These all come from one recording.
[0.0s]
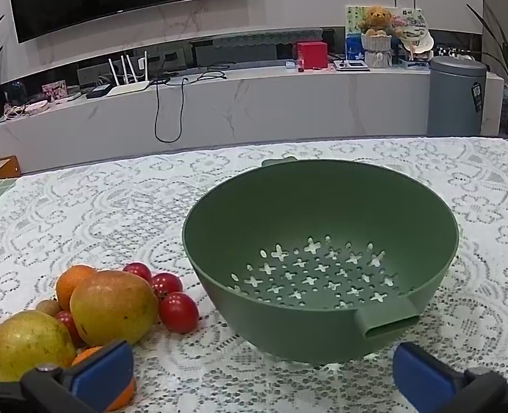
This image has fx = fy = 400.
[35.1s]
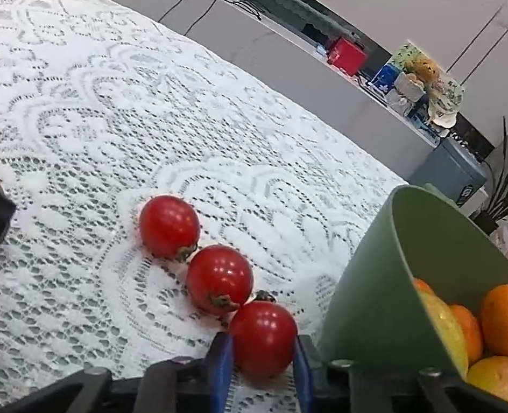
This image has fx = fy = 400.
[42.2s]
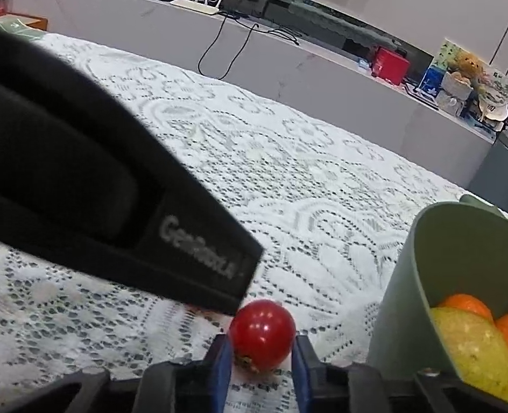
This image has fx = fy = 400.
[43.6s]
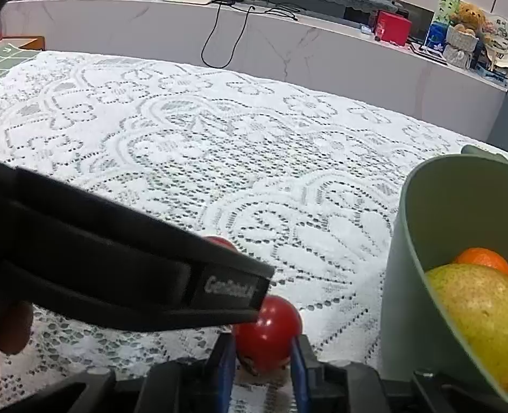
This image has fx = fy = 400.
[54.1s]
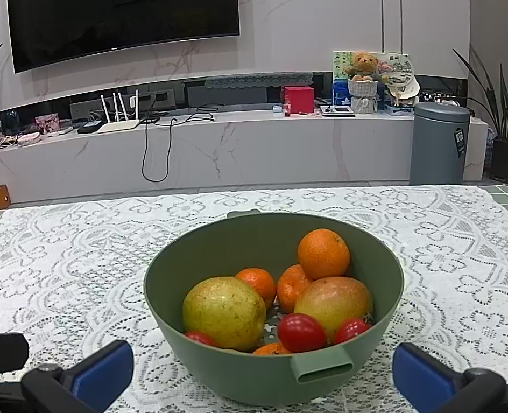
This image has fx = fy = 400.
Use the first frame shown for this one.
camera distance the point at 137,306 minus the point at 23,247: -0.18 meters
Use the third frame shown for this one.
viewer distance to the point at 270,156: 0.36 meters
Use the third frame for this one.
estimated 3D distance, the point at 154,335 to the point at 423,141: 1.66 meters
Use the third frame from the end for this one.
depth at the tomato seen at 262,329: 0.14 meters
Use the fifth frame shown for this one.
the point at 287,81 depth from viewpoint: 2.00 meters
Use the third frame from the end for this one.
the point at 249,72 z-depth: 1.62 meters
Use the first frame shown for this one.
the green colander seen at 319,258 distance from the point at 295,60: 1.73 meters
